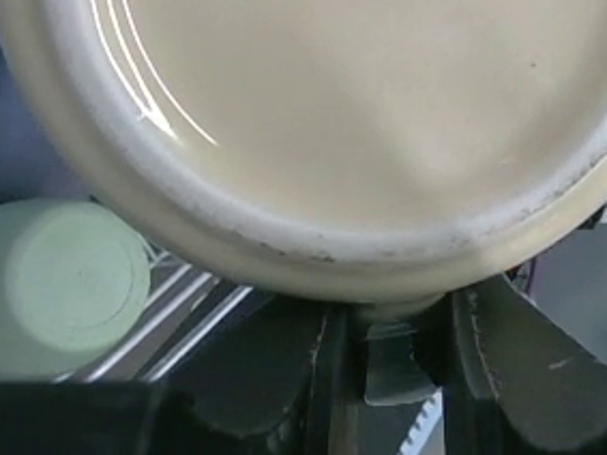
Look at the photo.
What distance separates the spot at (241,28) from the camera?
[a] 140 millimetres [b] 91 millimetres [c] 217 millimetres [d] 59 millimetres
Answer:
b
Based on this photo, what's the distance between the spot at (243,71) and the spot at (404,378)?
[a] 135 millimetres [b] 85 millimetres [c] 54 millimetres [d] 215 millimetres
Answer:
c
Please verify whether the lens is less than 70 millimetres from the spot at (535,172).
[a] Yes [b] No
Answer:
b
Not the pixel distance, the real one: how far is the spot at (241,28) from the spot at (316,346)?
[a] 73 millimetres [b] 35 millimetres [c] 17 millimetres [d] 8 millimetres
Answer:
b
